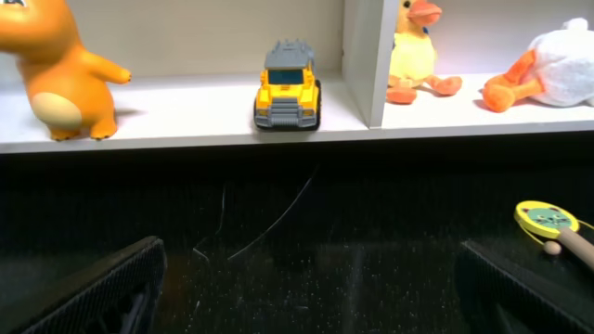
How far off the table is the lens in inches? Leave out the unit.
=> 9.1
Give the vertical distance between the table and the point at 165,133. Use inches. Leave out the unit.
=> 3.9
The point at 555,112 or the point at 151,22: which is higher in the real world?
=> point at 151,22
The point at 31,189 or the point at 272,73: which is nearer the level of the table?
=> point at 31,189
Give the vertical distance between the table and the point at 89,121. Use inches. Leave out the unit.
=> 4.6
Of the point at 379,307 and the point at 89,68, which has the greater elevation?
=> point at 89,68
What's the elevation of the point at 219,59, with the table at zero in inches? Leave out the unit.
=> 4.9
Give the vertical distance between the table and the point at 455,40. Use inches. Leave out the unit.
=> 5.8
